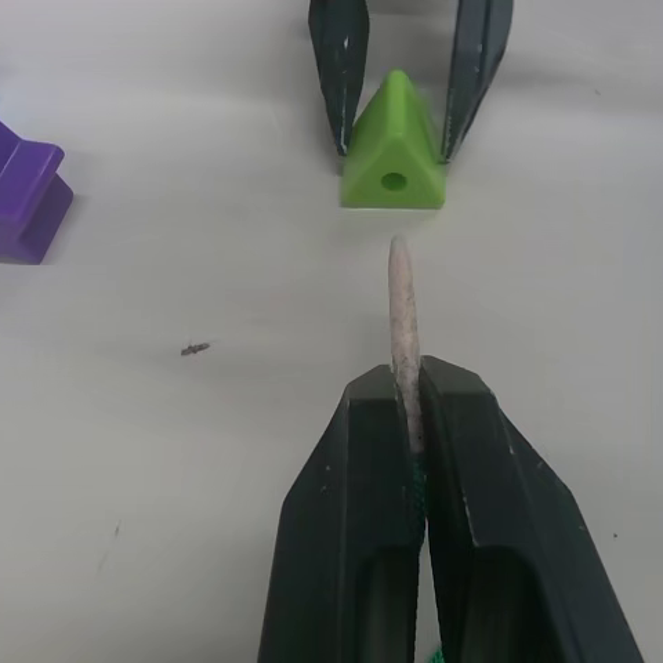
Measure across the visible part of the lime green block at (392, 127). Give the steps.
True size ≈ 4.1 cm
Endpoints: (392, 71), (392, 209)
Size in the image = 209 - 71 = 138 px
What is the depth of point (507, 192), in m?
0.161
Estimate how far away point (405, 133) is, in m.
0.145
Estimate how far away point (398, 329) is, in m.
0.104
